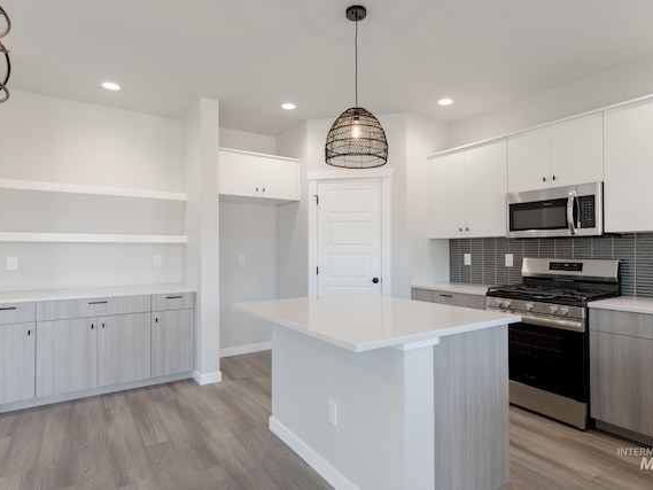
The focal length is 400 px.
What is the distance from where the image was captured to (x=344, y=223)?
4.34 meters

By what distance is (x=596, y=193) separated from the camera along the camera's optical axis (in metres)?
2.96

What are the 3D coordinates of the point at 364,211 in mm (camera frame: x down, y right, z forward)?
(-357, 409, 4297)

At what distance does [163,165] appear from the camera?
437 cm

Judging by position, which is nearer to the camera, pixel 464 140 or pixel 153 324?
pixel 153 324

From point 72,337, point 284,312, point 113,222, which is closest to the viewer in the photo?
point 284,312

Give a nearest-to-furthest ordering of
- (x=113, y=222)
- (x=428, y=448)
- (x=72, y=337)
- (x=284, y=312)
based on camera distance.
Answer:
1. (x=428, y=448)
2. (x=284, y=312)
3. (x=72, y=337)
4. (x=113, y=222)

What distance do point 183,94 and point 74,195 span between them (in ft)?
4.69

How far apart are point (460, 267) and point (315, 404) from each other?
2.66 m

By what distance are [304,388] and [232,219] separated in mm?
2754

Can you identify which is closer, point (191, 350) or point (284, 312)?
point (284, 312)

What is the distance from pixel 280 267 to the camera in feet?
16.4

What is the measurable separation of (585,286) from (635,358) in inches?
33.6

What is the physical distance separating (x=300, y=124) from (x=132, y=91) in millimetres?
1725

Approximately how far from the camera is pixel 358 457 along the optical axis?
6.63 ft

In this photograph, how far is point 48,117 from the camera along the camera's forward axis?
380cm

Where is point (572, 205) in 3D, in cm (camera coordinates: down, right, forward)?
(-30, 191, 308)

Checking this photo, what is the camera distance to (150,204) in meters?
4.29

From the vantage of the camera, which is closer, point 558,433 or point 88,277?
point 558,433

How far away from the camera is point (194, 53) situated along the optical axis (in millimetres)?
2989

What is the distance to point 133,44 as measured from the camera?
285 centimetres

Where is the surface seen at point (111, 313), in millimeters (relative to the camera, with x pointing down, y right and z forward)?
(599, -1863, 3526)

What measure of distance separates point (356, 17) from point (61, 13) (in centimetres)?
181
